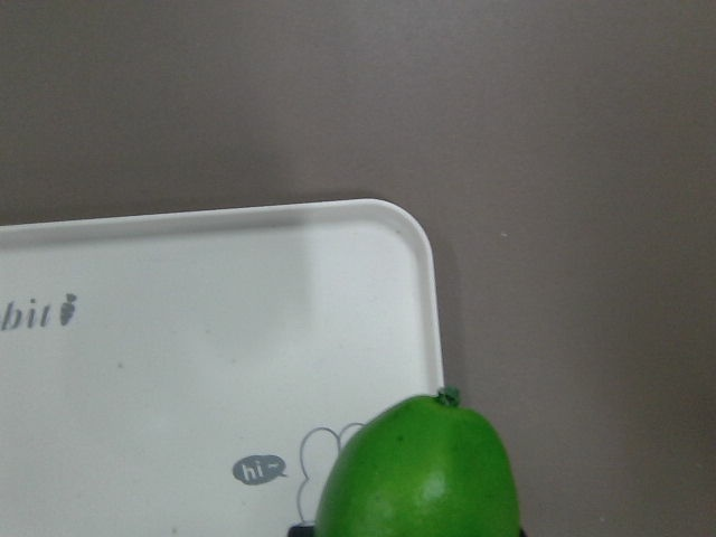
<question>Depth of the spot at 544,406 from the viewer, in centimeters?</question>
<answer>roughly 29.8 cm</answer>
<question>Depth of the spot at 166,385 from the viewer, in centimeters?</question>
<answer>roughly 27.9 cm</answer>
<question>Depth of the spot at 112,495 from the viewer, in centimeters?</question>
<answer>roughly 27.8 cm</answer>
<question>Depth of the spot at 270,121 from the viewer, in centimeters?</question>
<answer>roughly 28.2 cm</answer>
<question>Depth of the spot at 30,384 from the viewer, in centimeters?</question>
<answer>roughly 27.3 cm</answer>
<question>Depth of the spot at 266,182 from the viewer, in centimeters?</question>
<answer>roughly 28.2 cm</answer>
